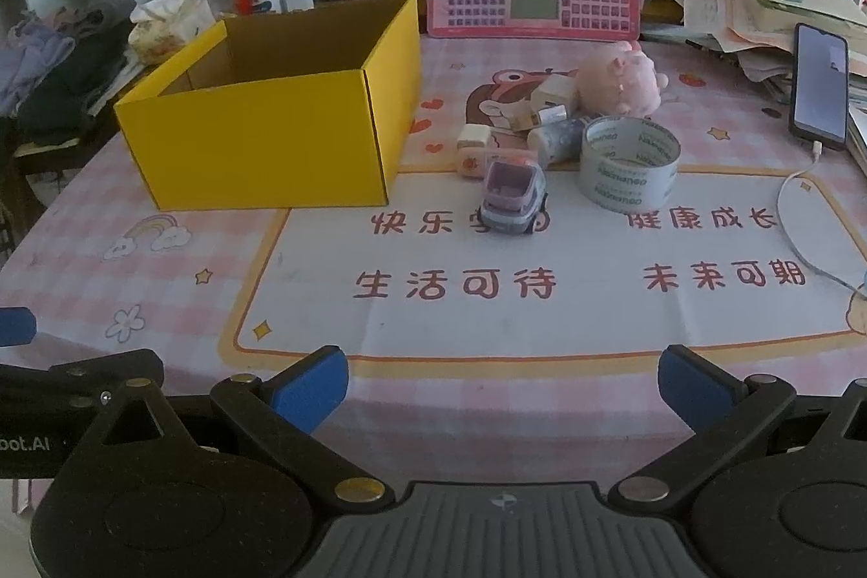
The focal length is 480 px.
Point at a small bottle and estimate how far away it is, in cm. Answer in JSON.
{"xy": [559, 141], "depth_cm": 40.6}
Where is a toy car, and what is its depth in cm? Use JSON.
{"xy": [514, 196], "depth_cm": 34.3}
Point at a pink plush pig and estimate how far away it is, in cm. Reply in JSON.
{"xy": [621, 77], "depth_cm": 40.3}
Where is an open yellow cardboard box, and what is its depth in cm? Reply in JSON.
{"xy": [272, 128], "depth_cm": 33.0}
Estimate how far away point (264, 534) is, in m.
0.045
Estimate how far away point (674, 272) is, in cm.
33.0
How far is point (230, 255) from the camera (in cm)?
34.3
